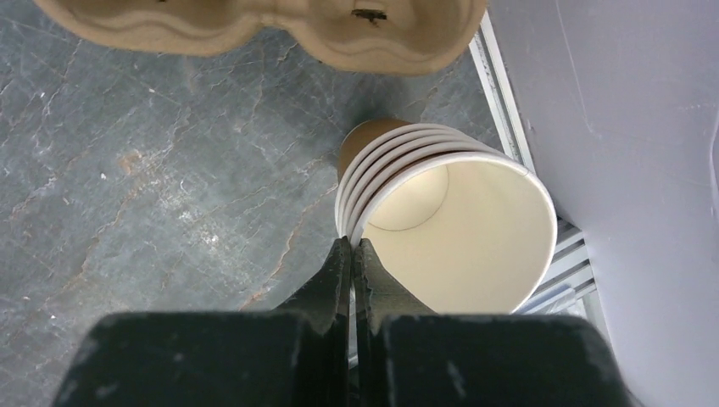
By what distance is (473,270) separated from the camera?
7.25 inches

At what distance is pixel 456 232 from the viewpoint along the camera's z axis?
0.20 meters

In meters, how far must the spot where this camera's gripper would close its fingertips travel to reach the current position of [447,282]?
0.06

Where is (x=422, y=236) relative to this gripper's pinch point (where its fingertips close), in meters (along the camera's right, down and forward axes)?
(0.039, 0.002, 0.063)

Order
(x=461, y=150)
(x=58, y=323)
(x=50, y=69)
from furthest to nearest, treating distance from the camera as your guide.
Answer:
(x=58, y=323), (x=50, y=69), (x=461, y=150)

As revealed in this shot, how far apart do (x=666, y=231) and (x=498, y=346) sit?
305 millimetres

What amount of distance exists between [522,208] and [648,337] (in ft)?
1.05

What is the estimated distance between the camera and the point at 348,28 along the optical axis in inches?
7.84

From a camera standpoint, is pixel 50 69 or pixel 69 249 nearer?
pixel 50 69

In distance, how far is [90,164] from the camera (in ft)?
0.84

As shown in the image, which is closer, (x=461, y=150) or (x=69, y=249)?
(x=461, y=150)

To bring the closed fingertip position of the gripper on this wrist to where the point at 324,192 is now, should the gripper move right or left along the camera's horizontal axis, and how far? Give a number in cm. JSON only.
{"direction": "left", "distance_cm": 2.6}

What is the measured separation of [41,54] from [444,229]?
0.27 meters

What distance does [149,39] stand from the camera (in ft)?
0.55

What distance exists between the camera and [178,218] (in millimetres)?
283

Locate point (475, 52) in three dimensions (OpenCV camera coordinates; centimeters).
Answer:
(9.0, -11.6, 27.8)

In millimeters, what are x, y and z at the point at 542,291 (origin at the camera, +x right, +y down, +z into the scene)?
(199, 93, 393)

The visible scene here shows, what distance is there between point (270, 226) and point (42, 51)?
0.18m

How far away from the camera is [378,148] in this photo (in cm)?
16.6

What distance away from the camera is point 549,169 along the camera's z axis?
366mm

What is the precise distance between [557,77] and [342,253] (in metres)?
0.25

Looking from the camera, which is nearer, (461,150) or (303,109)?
(461,150)

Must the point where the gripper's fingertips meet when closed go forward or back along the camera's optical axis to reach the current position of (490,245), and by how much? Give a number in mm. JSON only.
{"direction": "forward", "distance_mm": 33}

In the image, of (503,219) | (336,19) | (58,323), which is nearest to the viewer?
(503,219)

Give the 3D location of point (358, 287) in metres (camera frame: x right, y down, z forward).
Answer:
(0.000, 0.021, 0.093)

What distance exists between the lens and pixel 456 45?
0.639 ft

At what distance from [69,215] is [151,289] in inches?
3.25
